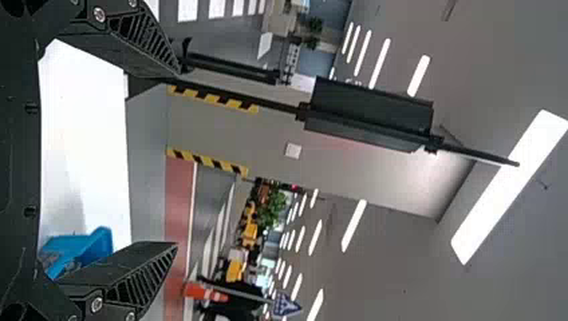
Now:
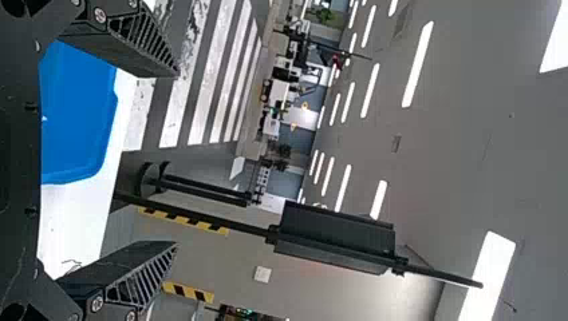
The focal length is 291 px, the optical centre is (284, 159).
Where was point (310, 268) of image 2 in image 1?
[339, 146]
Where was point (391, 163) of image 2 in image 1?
[440, 35]
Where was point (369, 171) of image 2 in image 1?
[411, 46]
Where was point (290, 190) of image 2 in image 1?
[320, 70]
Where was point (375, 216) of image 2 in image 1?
[413, 94]
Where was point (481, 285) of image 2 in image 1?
[517, 164]
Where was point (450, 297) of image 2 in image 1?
[479, 175]
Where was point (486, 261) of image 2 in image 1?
[529, 141]
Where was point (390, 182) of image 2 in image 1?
[433, 58]
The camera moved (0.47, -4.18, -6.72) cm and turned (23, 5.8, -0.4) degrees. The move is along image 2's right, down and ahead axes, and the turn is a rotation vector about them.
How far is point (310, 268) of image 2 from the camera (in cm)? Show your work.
In image 1: (339, 146)
Lens distortion: small
Corrected for the turn = (339, 146) rotated by (-23, -5.8, 0.4) degrees = (311, 267)
Parallax in x = 311 - 310 = 1 px, too small to triangulate
Estimated depth ≈ 247.9 cm
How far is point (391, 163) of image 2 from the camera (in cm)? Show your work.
In image 1: (440, 35)
Lens distortion: small
Corrected for the turn = (440, 35) rotated by (-23, -5.8, 0.4) degrees = (394, 162)
Parallax in x = 394 - 391 = 3 px, too small to triangulate
Estimated depth ≈ 438.0 cm
